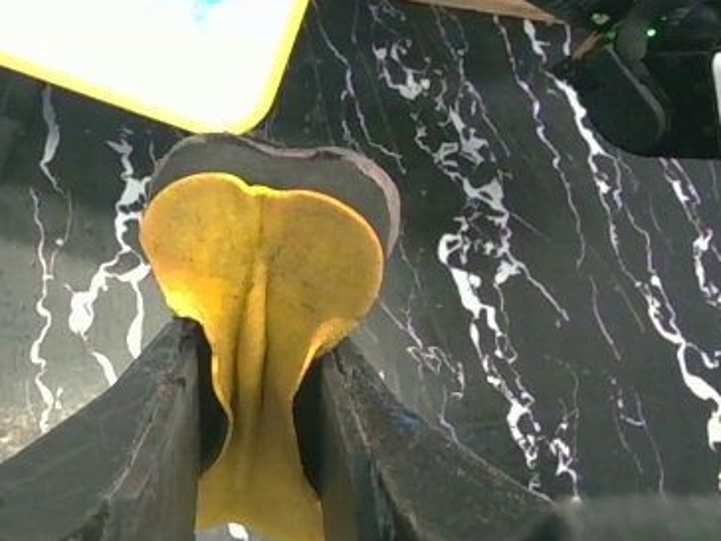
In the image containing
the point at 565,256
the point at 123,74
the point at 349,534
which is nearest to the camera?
the point at 349,534

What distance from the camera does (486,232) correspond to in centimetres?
52.5

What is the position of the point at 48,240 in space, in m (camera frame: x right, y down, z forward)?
(-0.154, -0.015, 0.409)

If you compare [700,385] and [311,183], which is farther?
[700,385]

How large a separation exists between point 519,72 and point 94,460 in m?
0.543

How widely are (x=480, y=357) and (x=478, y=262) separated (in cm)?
5.9

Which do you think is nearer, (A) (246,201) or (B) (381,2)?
(A) (246,201)

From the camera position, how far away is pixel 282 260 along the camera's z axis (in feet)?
0.391

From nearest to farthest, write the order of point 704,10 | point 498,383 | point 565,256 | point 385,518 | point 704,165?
point 385,518 → point 704,10 → point 498,383 → point 565,256 → point 704,165

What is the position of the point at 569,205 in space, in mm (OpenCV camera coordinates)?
(131, -42, 562)

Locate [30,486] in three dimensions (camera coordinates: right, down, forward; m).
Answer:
(-0.030, 0.020, 0.077)

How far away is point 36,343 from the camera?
0.389 metres

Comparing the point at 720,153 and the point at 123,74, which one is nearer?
the point at 123,74

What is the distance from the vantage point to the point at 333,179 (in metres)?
0.118

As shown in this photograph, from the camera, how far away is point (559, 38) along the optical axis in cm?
61.8

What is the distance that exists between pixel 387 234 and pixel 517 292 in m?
0.408

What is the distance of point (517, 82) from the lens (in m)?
0.584

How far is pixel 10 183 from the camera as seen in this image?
0.411 metres

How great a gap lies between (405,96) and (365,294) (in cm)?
43.3

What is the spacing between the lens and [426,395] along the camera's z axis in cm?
46.7

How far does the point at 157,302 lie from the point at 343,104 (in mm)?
175

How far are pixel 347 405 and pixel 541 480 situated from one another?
396 mm

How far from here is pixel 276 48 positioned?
0.383 meters
